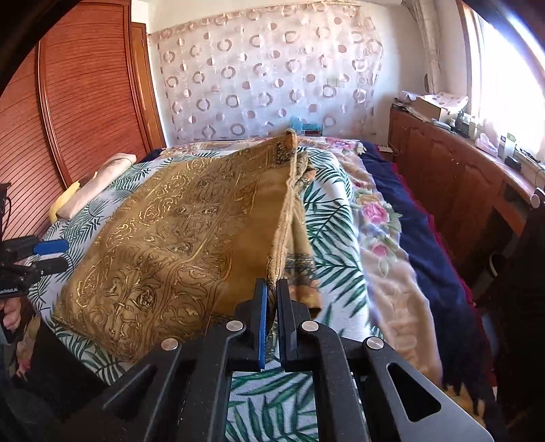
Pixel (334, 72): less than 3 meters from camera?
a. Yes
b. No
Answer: a
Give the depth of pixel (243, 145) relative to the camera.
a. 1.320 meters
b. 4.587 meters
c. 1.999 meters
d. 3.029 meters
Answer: a
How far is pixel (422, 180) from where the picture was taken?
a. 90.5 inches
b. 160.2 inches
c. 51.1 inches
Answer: c
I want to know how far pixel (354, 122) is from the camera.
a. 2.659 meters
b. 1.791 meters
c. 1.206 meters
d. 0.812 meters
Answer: b
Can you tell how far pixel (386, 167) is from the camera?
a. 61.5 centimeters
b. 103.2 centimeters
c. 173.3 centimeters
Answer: b
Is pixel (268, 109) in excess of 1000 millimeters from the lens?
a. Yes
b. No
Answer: a
